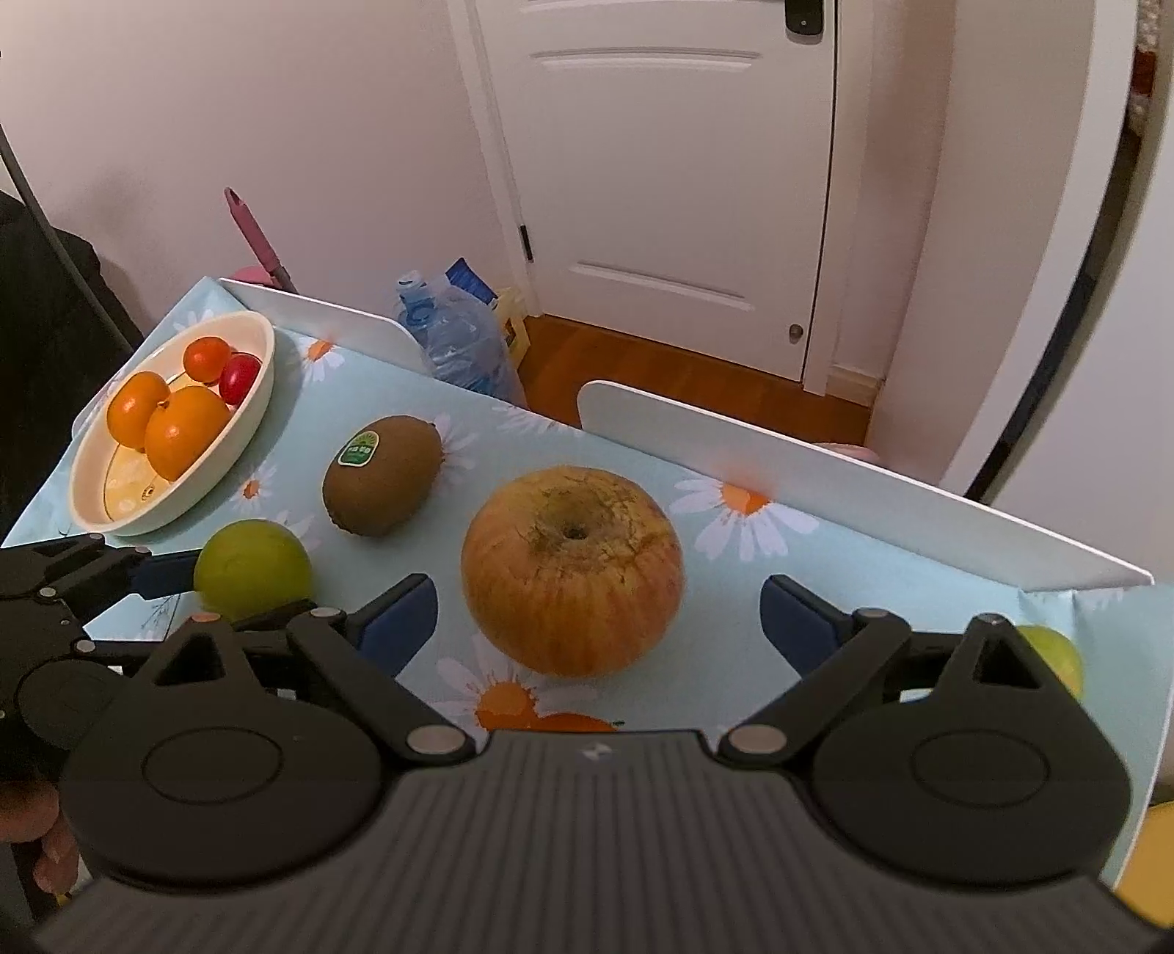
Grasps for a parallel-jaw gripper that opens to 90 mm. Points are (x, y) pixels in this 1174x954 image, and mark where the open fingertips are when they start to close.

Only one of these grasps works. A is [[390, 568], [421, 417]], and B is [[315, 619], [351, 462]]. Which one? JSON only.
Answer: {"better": "A", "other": "slips"}

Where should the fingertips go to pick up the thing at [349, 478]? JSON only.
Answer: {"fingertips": [[330, 542], [444, 424]]}

